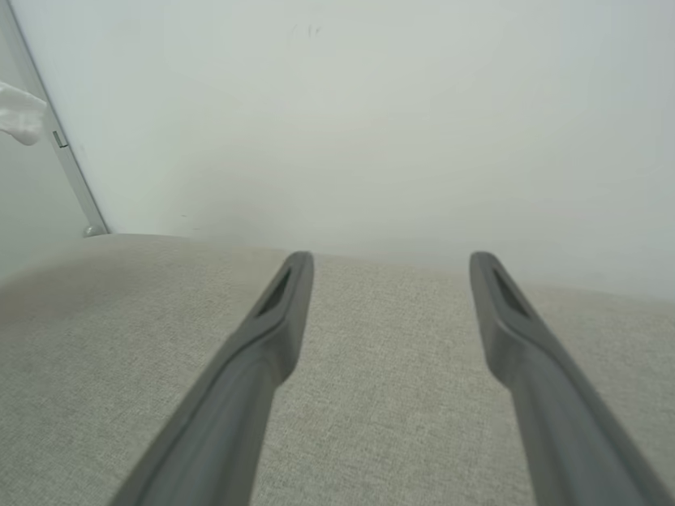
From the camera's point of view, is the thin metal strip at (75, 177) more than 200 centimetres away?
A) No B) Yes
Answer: A) No
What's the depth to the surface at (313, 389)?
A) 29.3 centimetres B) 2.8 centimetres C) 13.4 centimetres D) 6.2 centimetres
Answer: A) 29.3 centimetres
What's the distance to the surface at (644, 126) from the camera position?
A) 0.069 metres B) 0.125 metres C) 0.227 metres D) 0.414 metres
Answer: D) 0.414 metres
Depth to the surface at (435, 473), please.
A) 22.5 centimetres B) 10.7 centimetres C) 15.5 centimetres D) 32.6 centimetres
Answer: A) 22.5 centimetres
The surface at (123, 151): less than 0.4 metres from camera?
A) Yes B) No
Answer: B) No
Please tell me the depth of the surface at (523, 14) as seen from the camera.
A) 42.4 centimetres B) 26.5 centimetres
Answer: A) 42.4 centimetres
